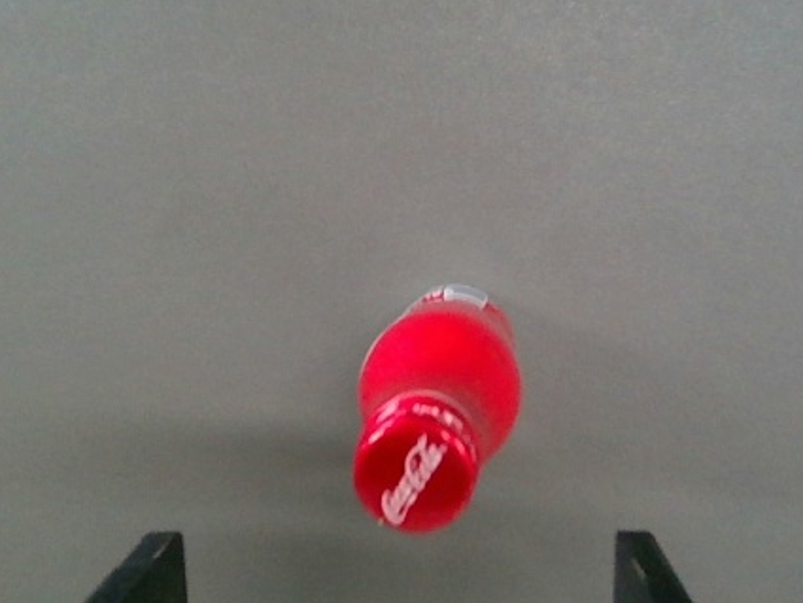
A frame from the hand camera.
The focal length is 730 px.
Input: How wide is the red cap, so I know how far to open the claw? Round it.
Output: about 0.03 metres
